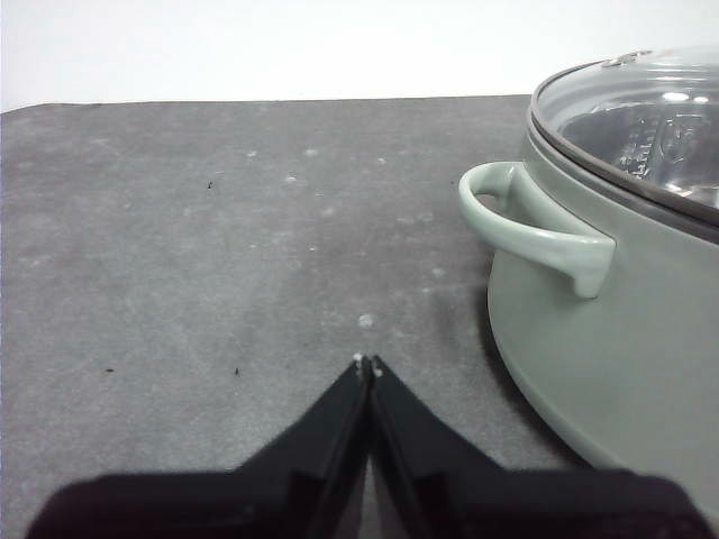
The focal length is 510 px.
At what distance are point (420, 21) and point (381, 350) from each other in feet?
1.840

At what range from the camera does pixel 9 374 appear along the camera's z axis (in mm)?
296

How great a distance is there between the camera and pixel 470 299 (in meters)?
0.350

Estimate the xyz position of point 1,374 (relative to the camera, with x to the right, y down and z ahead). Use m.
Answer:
(-0.212, 0.061, 0.296)

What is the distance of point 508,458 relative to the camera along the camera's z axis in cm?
24.7

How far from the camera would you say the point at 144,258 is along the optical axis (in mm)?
396

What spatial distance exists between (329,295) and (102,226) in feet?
0.736

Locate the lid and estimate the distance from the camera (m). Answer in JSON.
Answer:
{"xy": [642, 125], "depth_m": 0.307}

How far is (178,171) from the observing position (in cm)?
53.6

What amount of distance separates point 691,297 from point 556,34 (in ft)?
2.235

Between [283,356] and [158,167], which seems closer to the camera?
[283,356]

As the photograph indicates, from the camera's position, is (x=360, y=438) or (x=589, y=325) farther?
(x=589, y=325)

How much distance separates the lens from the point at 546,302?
0.208 meters

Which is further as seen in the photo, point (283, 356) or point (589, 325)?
point (283, 356)

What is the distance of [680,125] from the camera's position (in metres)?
0.311

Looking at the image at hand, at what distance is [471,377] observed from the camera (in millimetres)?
290

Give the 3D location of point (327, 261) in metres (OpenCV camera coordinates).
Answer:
(-0.031, -0.007, 0.393)

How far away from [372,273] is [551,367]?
0.179 metres
